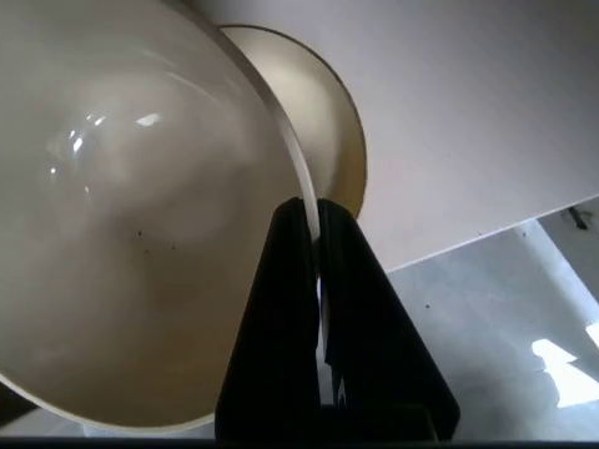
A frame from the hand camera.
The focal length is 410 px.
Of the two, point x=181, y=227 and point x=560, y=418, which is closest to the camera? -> point x=181, y=227
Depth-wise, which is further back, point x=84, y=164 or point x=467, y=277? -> point x=467, y=277
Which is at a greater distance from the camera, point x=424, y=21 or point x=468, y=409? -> point x=468, y=409
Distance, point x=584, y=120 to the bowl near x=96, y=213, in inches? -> 9.2
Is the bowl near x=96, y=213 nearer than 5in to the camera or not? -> No.
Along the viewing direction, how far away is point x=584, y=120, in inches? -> 7.8
